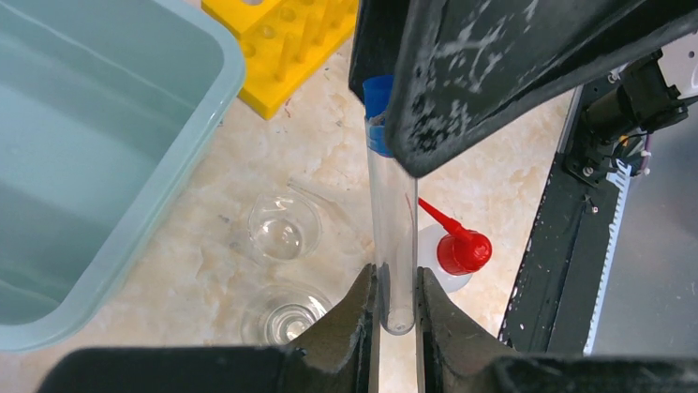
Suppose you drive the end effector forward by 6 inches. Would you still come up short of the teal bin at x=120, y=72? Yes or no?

Yes.

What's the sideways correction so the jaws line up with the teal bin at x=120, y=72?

Close to 23.1 centimetres left.

